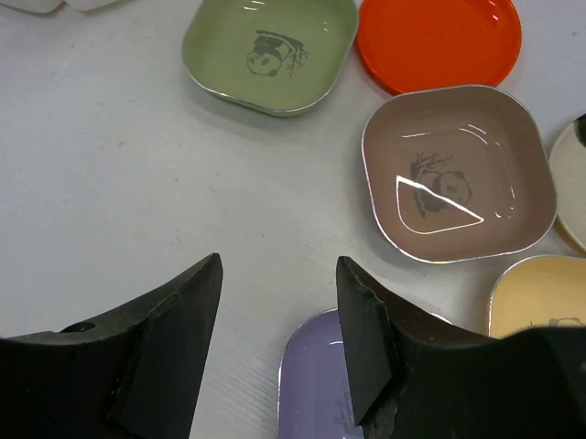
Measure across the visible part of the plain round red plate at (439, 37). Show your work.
Real span ≈ 14.8 cm
Opposite edges: (356, 47), (520, 47)
Span in the image = 520 - 356 = 164 px
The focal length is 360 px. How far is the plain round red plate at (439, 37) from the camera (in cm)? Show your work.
Distance from the camera = focal length * real span / span in the image = 360 * 14.8 / 164 = 32.5 cm
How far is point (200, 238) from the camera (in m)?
0.313
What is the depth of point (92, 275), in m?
0.311
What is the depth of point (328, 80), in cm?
33.5
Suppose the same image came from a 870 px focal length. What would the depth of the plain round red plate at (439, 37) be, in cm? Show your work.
Distance from the camera = focal length * real span / span in the image = 870 * 14.8 / 164 = 78.5 cm
